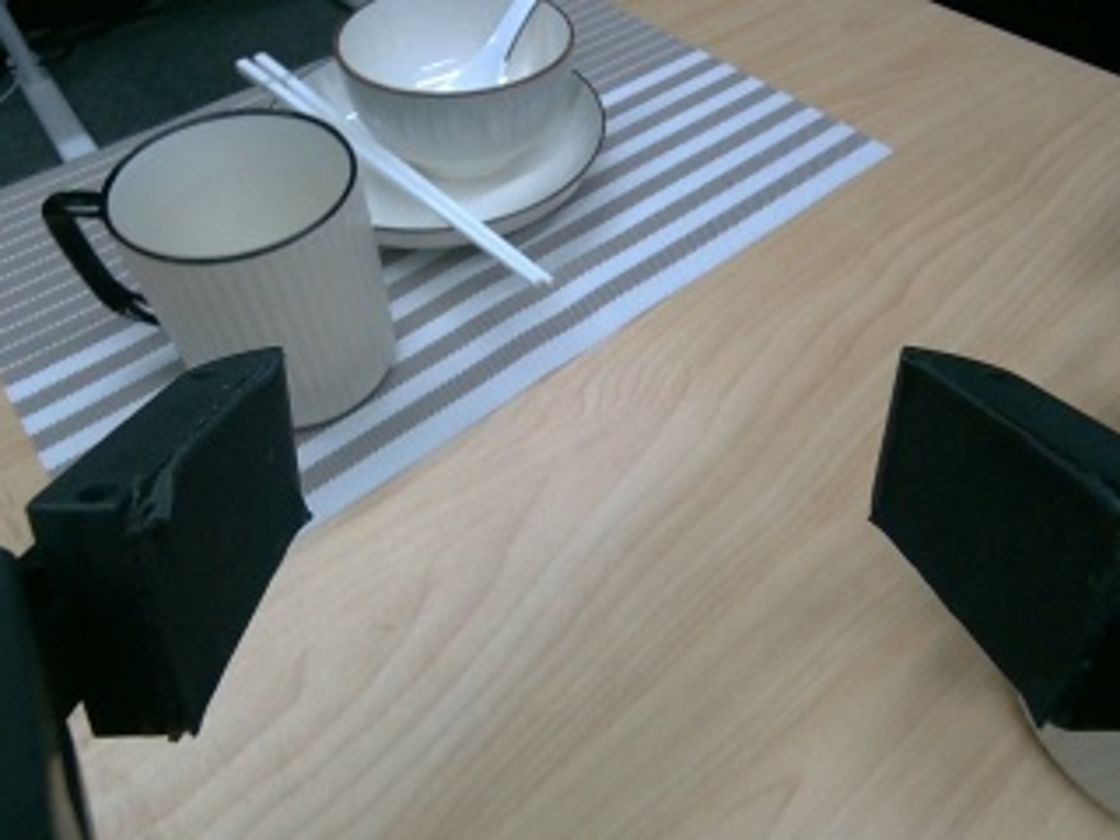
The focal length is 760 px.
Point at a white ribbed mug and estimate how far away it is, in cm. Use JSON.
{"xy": [260, 264], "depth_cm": 24.2}
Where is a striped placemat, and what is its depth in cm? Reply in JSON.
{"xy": [712, 159], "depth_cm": 42.2}
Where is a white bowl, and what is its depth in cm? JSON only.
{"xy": [449, 61], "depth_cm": 40.3}
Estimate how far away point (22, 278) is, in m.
0.378
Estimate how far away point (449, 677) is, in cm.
25.5
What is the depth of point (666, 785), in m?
0.234
